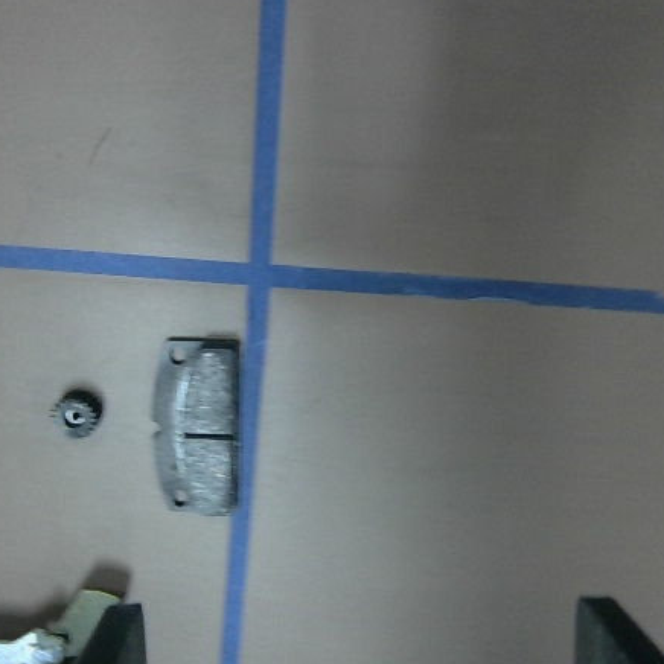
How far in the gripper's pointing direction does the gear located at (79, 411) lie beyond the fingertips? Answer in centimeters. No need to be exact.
17
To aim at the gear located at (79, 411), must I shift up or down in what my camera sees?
up
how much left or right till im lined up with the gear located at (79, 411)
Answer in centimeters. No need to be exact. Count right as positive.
-12
